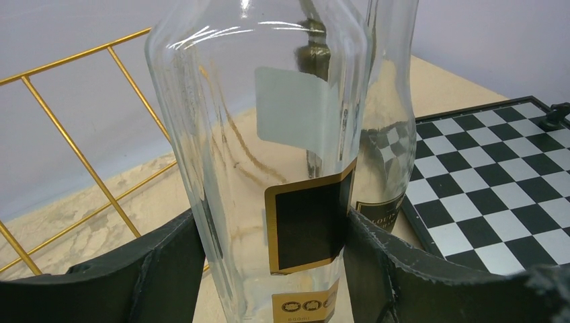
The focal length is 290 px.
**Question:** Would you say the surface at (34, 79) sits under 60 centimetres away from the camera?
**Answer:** Yes.

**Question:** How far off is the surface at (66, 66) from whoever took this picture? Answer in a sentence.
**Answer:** The depth is 39.0 centimetres.

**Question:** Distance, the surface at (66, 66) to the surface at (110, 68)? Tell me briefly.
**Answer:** About 5.2 centimetres, straight-line.

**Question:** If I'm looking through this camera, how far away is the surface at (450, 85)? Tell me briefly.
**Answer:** Approximately 57.0 centimetres.

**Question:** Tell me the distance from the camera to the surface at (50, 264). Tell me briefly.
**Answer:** 36.8 centimetres, roughly.

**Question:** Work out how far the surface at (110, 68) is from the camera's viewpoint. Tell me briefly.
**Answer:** 42.0 centimetres or so.

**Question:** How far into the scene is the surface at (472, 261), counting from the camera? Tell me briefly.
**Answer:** Close to 30.6 centimetres.

